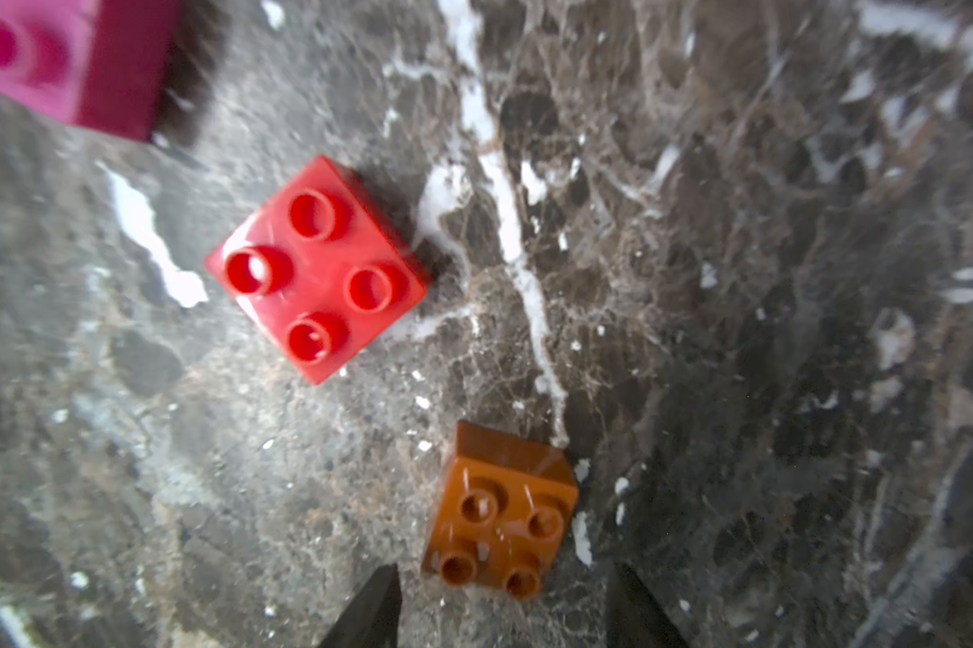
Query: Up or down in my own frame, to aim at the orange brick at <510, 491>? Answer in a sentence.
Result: Go up to aim at the orange brick at <510, 491>.
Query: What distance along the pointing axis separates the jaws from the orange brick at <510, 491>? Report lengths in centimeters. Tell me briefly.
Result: 1.1 cm in the pointing direction.
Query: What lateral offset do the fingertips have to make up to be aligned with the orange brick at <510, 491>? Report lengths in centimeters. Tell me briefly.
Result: 0.3 cm right, approximately.
